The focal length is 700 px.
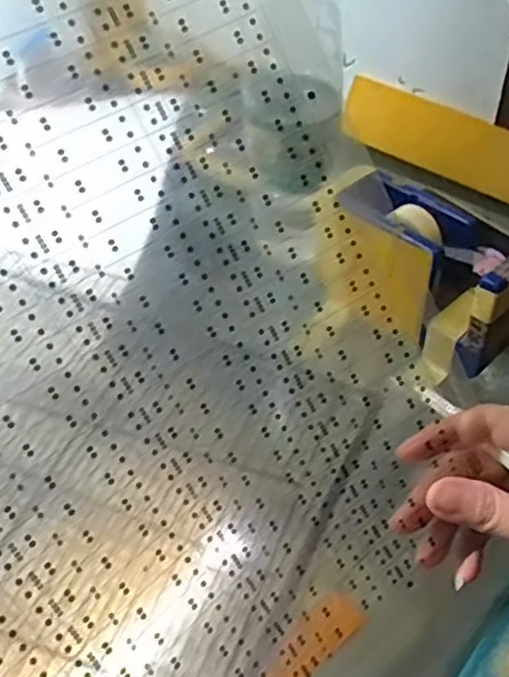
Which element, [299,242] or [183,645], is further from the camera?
[299,242]

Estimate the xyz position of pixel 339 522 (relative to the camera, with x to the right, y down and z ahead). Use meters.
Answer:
(0.036, 0.078, 0.291)

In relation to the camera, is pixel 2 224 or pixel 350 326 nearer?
pixel 2 224

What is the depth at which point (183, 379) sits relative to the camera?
0.859 feet

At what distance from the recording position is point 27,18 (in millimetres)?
239

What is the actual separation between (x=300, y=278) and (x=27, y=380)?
10.9 centimetres

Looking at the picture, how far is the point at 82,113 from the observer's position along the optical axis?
0.246 m

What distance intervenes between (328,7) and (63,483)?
1.048ft

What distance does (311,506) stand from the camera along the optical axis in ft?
0.935

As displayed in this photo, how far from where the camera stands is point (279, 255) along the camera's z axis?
10.75 inches

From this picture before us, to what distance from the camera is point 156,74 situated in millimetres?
254

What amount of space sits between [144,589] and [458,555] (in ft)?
0.540

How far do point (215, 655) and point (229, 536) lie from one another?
1.67 inches

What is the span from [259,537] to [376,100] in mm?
466

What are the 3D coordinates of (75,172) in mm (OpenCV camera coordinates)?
(-61, -56, 246)

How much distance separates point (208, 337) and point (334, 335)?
5.2 centimetres

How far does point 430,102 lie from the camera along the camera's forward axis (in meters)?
0.585

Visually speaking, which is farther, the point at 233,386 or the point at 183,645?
the point at 233,386

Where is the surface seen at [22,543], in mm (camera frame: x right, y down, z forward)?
(-73, 65, 221)

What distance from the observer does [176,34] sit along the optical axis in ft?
0.838

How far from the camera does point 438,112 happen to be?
1.920ft
